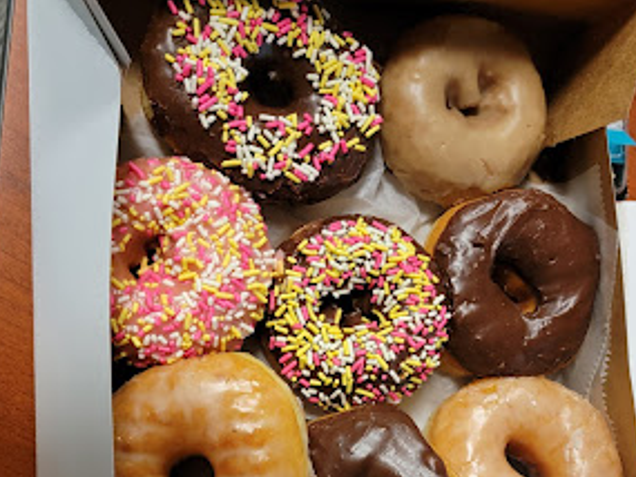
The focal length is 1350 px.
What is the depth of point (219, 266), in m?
0.51
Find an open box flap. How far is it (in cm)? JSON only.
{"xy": [74, 417], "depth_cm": 43.3}
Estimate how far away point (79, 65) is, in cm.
44.5
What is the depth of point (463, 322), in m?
0.55
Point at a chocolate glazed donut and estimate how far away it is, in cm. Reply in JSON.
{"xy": [259, 85], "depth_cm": 54.1}
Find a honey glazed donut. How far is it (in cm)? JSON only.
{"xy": [530, 469], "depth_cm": 58.3}
